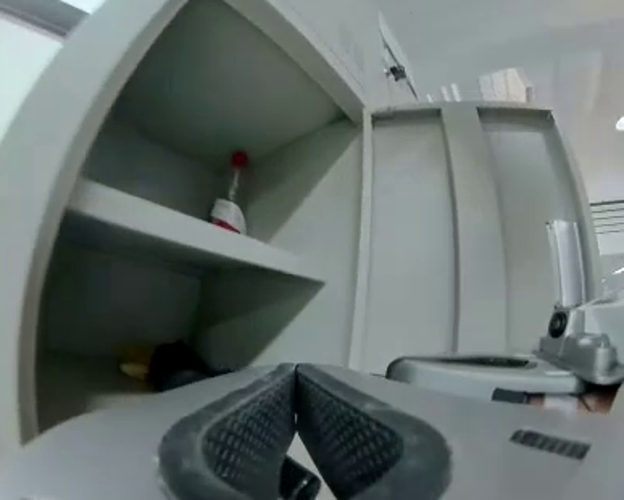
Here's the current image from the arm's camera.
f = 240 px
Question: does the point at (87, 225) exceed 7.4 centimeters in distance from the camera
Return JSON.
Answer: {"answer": true}

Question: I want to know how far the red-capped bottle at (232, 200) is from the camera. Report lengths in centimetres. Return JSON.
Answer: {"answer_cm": 43.7}

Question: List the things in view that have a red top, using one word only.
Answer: Bottle

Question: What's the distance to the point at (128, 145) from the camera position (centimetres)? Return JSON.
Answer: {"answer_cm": 38.3}

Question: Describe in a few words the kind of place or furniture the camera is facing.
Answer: An open, pale grey cabinet indoors

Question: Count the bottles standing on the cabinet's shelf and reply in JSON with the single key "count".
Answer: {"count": 1}

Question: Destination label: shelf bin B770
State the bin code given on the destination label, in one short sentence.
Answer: The bin code is B770.

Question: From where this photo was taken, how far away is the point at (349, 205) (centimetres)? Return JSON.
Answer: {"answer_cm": 30.2}

